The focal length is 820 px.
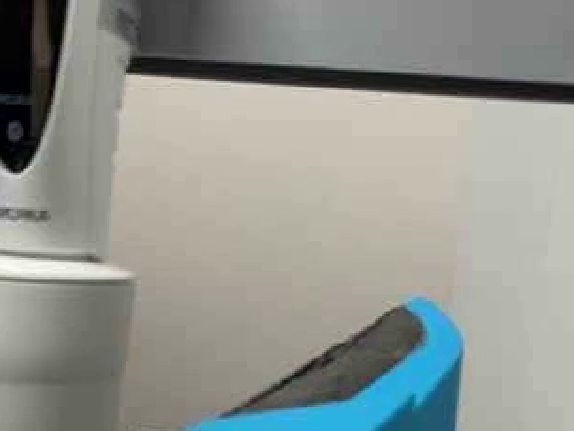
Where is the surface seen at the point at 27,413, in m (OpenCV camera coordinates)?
(-0.050, 0.038, 0.164)

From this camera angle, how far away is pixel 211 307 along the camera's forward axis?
33.74 inches

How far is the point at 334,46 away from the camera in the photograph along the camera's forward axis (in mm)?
187

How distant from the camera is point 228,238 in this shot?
0.837m

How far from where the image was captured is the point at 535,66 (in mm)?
175

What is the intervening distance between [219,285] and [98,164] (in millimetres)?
681

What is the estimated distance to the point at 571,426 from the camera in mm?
291

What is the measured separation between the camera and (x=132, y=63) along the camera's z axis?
205 millimetres

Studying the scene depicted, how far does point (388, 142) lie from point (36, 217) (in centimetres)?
62.5

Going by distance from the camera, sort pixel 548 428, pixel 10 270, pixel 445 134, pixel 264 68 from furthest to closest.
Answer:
pixel 445 134 → pixel 548 428 → pixel 264 68 → pixel 10 270

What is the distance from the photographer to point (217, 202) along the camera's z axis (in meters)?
0.835

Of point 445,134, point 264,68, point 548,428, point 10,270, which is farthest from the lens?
point 445,134

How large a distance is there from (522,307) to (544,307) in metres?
0.035

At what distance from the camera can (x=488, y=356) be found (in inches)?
16.74

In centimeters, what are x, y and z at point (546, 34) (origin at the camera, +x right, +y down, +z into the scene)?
(5.6, -3.9, 17.5)

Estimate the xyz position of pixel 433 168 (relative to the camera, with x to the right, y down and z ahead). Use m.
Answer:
(0.138, -0.044, 0.762)

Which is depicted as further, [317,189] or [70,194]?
[317,189]

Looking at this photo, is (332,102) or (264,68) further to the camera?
(332,102)

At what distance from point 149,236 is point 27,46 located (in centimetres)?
70.9

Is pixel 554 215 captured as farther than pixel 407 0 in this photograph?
Yes

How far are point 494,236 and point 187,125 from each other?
18.52 inches

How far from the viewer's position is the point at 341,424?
0.268ft

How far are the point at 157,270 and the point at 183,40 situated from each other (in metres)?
0.691
